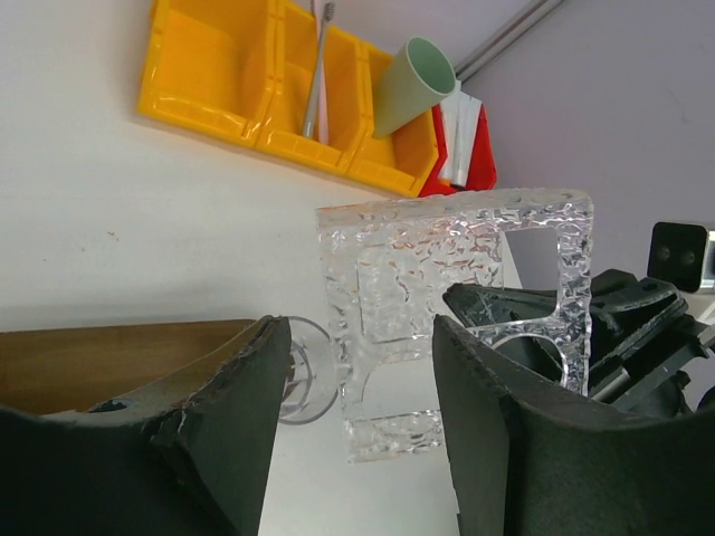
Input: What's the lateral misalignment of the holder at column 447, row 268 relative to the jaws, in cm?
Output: 3.5 centimetres to the right
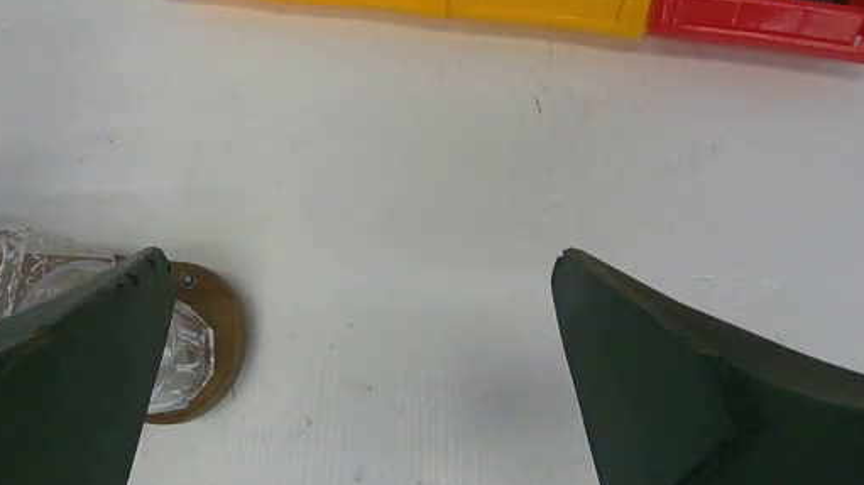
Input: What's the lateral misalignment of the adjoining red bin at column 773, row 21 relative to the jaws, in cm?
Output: 22.2 centimetres to the right
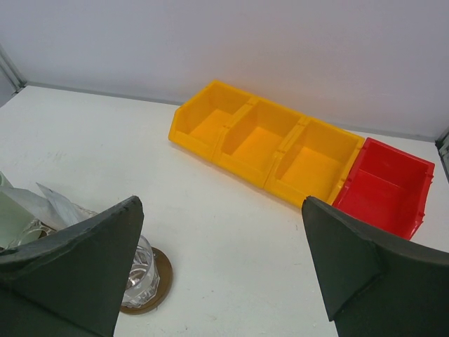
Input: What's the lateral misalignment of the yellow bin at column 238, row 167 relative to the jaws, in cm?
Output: 2.7 centimetres to the right
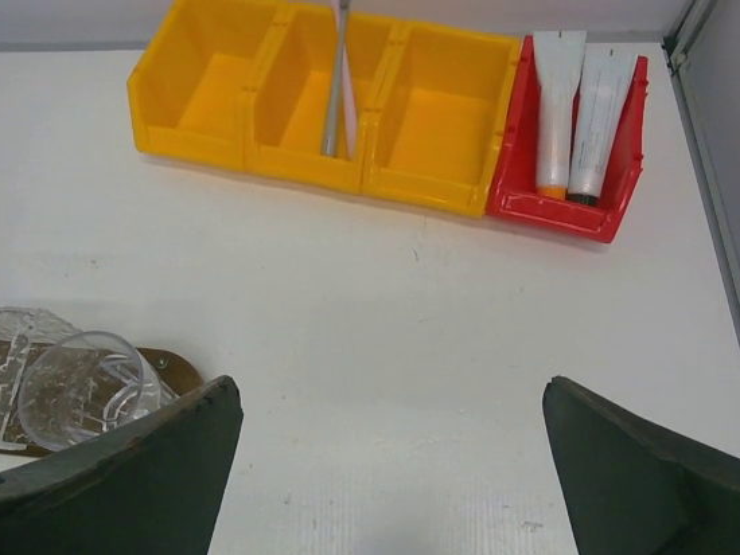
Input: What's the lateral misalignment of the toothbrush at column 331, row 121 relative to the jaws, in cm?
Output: 6.7 centimetres to the left
